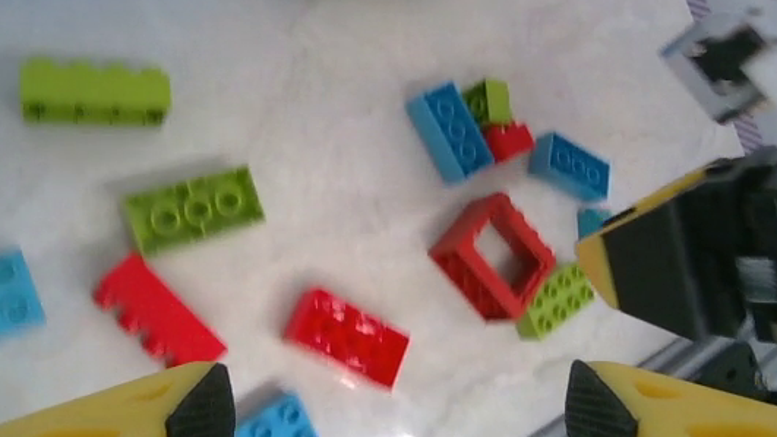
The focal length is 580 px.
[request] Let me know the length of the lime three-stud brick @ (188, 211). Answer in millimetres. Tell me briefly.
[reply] close to 62 mm
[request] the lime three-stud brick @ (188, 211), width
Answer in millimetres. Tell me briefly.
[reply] About 28 mm, judging by the image.
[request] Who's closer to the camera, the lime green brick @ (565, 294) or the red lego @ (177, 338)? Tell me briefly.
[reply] the red lego
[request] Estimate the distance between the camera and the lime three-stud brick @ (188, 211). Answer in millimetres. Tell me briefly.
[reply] 285 mm from the camera.
